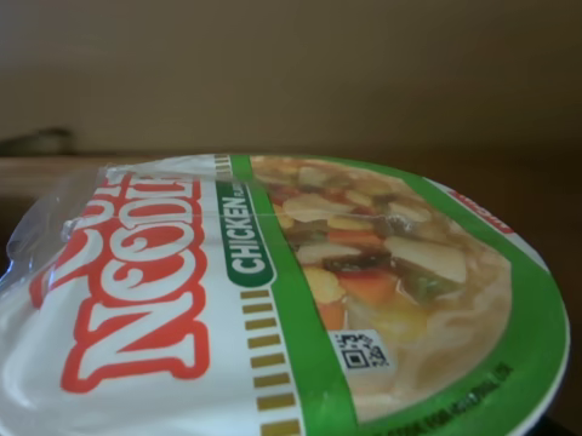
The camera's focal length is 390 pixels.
Point <467, 135> is at a depth of 44.8cm.
Point <458, 35> lies at a distance from point <75, 70> of about 29.3cm.
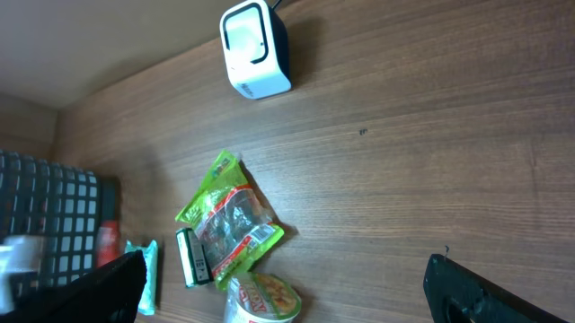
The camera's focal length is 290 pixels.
Point <360, 72> is at a depth of 40.6cm.
Point <420, 262> lies at a distance from point <51, 144> of about 103.5cm.
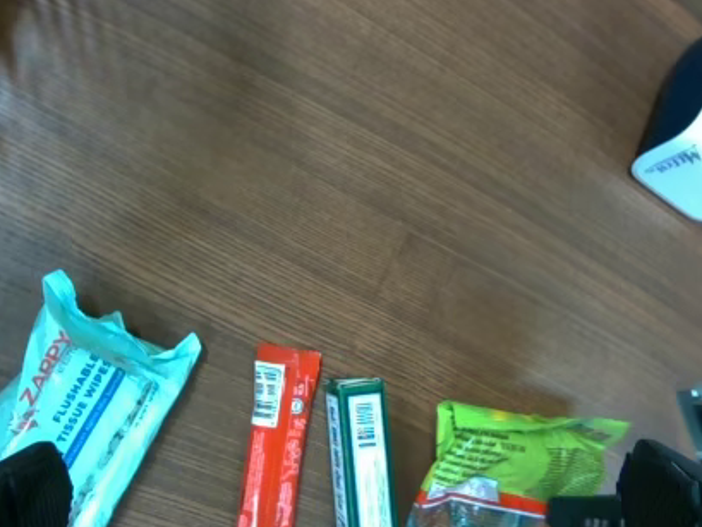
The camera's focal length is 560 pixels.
Point <313, 476> is at a depth of 30.1cm.
Point <7, 388> lies at a distance from point <9, 467> of about 18.4cm.
